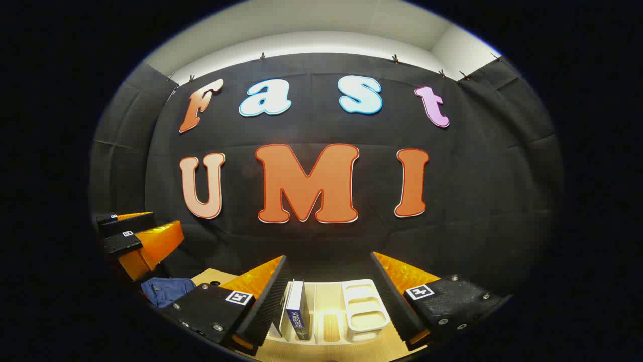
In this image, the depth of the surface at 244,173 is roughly 57 cm.
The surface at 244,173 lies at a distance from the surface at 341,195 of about 38 cm.
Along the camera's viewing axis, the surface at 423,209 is 62 cm out.
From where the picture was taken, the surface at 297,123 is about 61 cm away.
